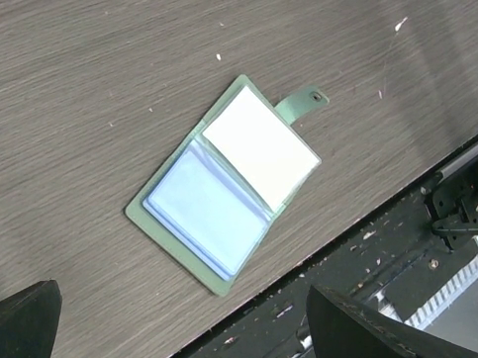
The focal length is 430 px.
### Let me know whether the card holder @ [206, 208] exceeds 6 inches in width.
Nope

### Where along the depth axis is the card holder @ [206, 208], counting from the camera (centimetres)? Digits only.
33.3

